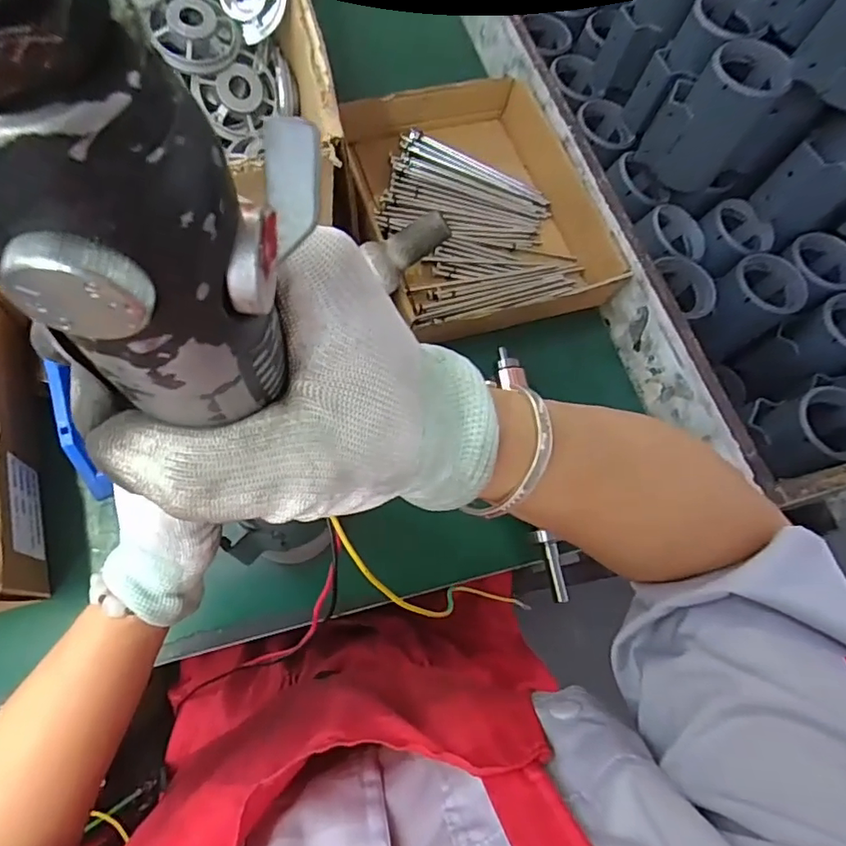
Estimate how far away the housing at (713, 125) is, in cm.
61.8
